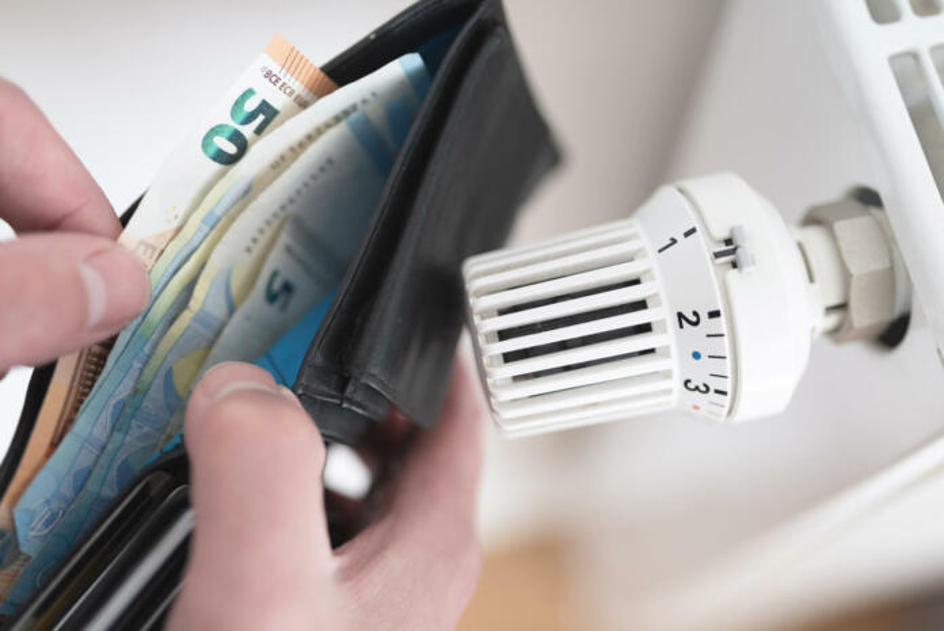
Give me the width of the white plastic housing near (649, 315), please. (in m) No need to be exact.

0.04

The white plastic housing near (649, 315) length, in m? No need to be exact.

0.08

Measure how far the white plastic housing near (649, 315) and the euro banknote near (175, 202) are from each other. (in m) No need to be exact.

0.11

